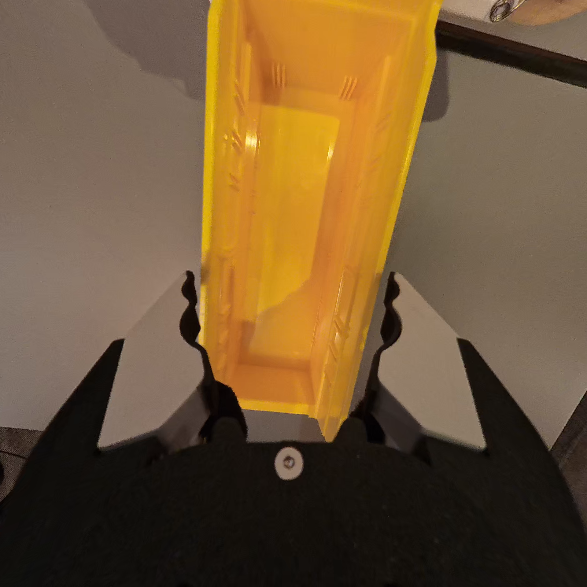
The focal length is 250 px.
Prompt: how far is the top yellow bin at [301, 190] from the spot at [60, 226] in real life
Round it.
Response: The spot at [60, 226] and the top yellow bin at [301, 190] are 12 in apart.

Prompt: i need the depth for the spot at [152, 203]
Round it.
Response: The scene depth at the spot at [152, 203] is 12 in.

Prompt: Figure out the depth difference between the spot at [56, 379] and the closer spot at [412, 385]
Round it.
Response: Compared with the spot at [412, 385], the spot at [56, 379] is farther from the lens by 11 in.

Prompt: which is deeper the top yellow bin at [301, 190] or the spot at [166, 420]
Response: Of the pair the top yellow bin at [301, 190] and the spot at [166, 420], the one farther out is the top yellow bin at [301, 190].

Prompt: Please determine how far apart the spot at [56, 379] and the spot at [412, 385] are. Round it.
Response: Straight-line distance, the spot at [56, 379] to the spot at [412, 385]: 19 in.

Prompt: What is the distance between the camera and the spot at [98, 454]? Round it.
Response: Looking through the camera, the spot at [98, 454] is about 2 in away.

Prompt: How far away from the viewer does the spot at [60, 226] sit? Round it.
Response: The distance between the camera and the spot at [60, 226] comes out to 12 in.

